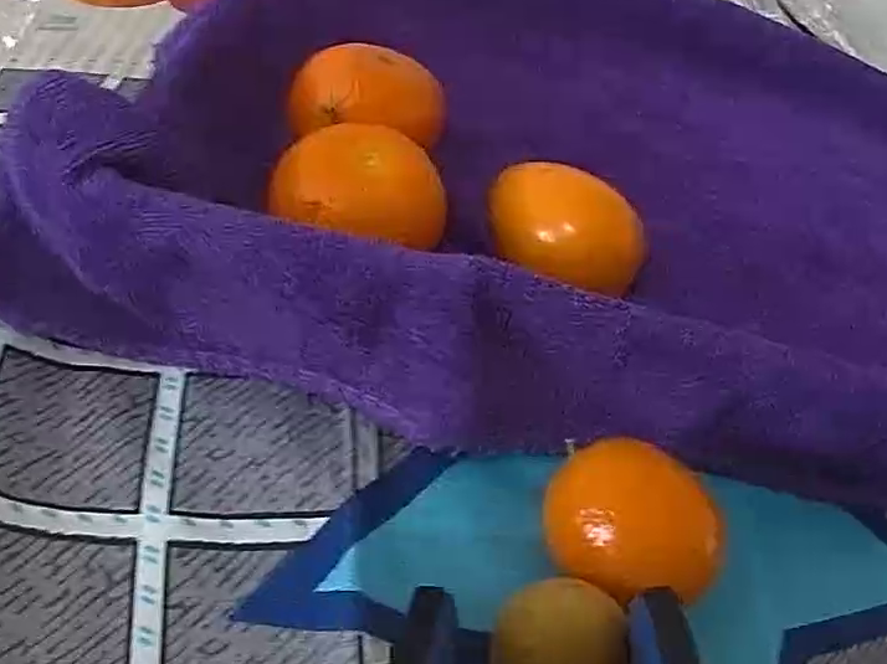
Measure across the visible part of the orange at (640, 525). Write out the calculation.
Actual size ≈ 3.6 cm
Endpoints: (549, 480), (721, 566)
Size in the image = √((721 - 549)² + (566 - 480)²) = 192 px
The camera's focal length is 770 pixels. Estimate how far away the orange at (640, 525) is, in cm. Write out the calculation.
Distance = focal length · actual size / size in the image = 770 · 3.6 / 192 = 14.4 cm
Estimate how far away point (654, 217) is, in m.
0.22
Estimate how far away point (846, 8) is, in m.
0.34
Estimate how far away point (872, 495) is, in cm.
18.0
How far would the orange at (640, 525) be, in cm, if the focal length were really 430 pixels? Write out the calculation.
Distance = focal length · actual size / size in the image = 430 · 3.6 / 192 = 8.1 cm
